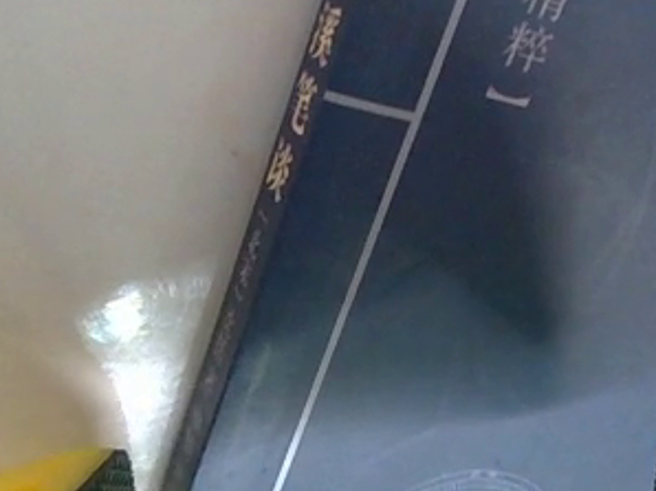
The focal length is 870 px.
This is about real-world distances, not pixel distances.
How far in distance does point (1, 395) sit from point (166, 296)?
1.9 cm

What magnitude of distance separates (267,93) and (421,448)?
0.169ft

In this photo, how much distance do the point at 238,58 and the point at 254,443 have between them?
0.045m

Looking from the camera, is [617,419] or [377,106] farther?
[617,419]

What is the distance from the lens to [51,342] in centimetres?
8.9

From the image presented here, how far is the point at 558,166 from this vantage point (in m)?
0.094

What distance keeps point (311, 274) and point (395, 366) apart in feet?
0.058

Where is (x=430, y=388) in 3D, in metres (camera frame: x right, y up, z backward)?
(0.012, -0.017, -0.105)

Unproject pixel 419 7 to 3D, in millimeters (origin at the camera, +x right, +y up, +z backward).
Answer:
(9, 23, -80)

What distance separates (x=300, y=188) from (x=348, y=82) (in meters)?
0.012

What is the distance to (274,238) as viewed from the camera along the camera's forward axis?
89mm

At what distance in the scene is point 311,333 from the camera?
96 millimetres

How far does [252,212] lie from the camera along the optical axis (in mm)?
89

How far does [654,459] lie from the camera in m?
0.125

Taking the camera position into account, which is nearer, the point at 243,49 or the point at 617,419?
the point at 243,49

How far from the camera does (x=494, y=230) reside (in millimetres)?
96

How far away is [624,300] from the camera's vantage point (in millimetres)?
107

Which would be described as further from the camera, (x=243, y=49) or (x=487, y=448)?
(x=487, y=448)

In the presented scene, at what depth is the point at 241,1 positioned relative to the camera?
0.252 ft

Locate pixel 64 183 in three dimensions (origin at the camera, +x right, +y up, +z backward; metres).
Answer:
(-0.024, 0.006, -0.081)

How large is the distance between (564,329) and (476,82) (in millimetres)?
37
